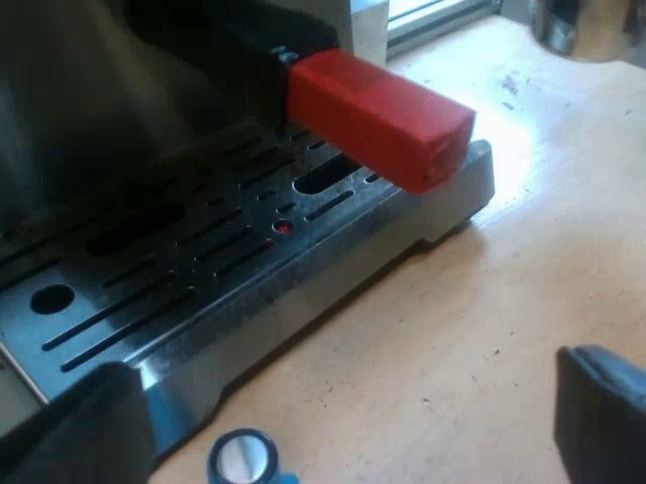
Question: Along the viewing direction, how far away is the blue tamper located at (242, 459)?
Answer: 21.4 centimeters

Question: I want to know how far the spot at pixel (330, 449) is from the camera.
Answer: 29.3 centimeters

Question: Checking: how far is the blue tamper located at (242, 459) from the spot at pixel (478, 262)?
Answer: 22.5 centimeters

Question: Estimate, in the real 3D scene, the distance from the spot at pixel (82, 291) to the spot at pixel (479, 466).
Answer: 20.1 centimeters

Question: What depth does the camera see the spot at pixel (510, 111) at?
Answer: 53.1 centimeters

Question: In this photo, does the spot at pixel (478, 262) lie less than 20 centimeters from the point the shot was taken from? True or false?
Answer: false

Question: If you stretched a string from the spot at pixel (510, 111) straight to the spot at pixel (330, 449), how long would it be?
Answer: 35.8 centimeters

